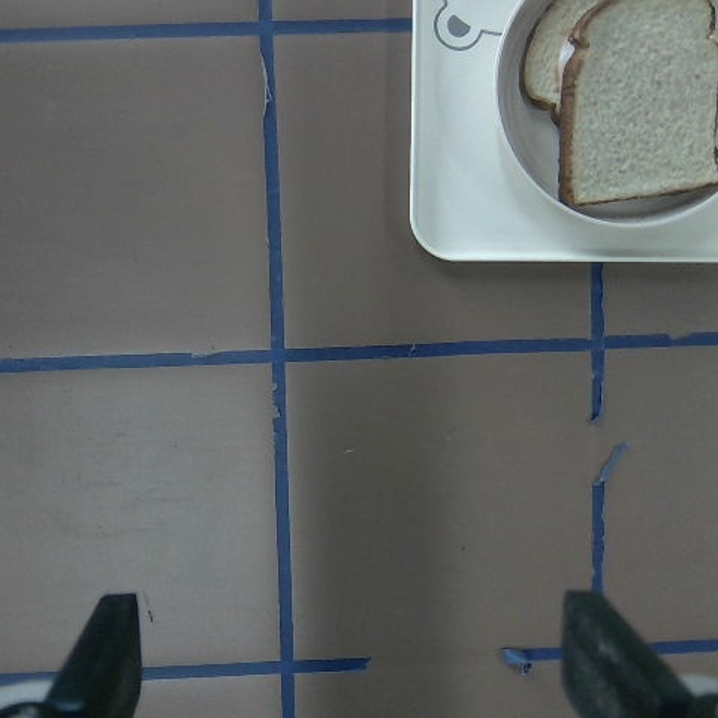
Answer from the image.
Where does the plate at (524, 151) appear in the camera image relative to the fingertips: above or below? Above.
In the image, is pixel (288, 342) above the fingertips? Yes.
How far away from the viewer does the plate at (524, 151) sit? 0.512 metres.
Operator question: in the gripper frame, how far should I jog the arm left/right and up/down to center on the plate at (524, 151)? Right 0.157 metres, up 0.171 metres.
